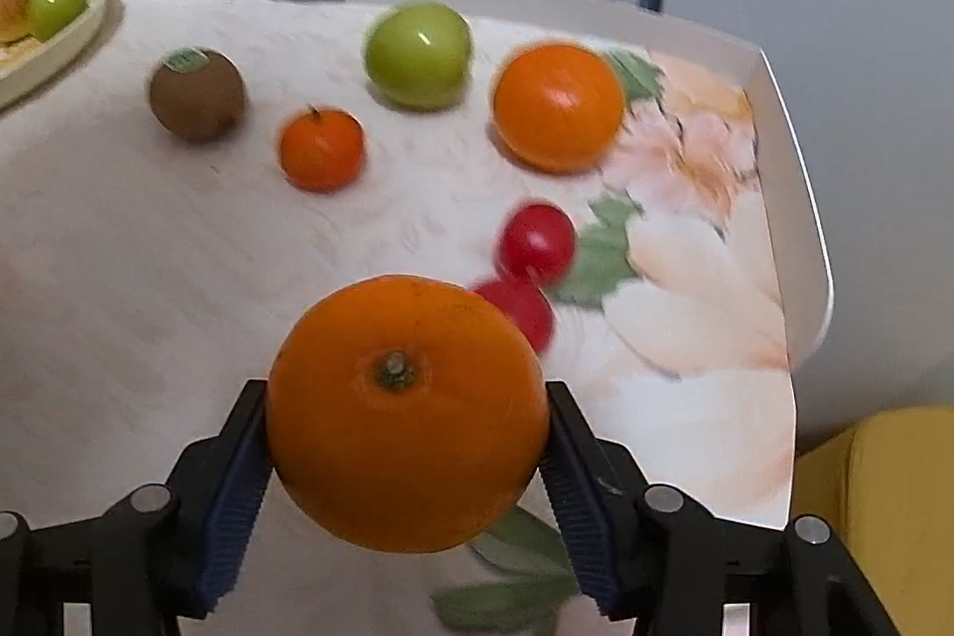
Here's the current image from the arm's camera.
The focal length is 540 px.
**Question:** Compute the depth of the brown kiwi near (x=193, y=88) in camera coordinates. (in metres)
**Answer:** around 0.234 m

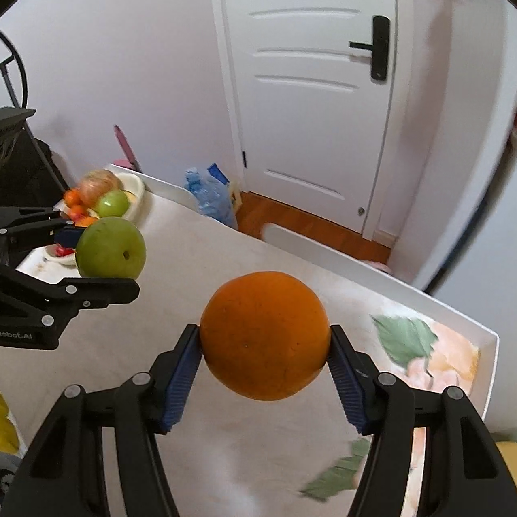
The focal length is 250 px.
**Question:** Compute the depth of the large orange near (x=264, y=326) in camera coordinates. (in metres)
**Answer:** around 0.097 m

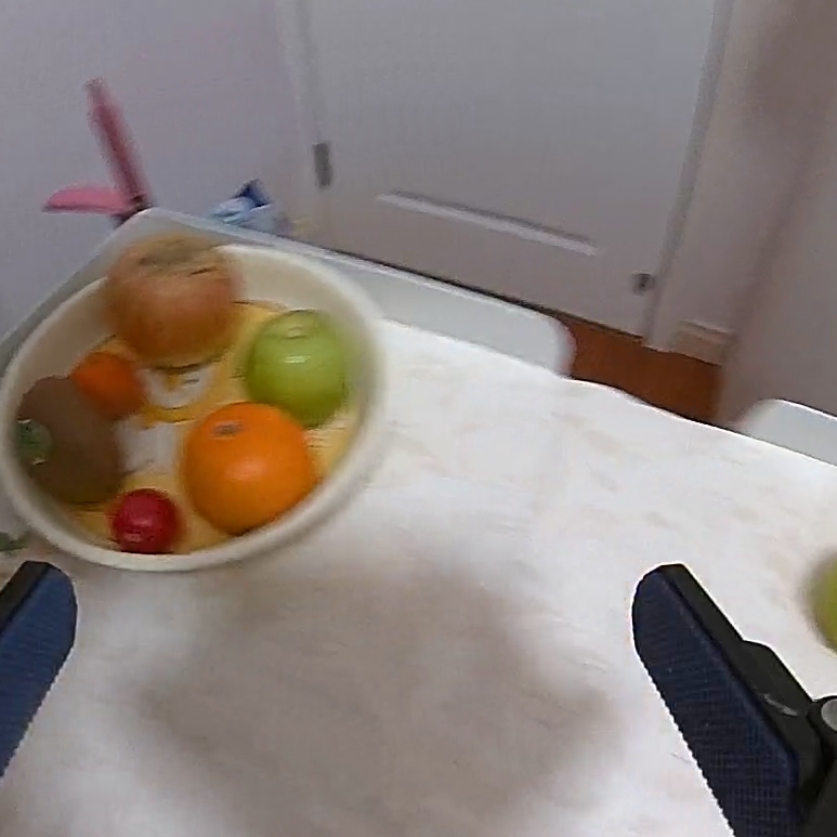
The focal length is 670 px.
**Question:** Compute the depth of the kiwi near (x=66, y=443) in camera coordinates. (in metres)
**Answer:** around 0.273 m

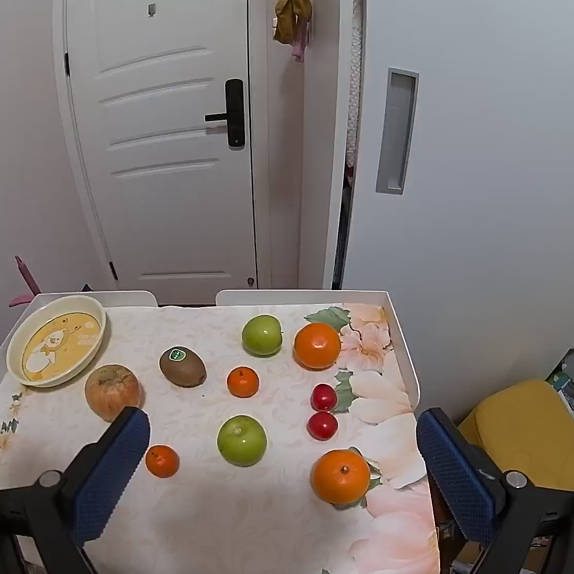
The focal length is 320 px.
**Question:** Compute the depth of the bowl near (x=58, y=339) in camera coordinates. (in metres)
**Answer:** around 0.441 m

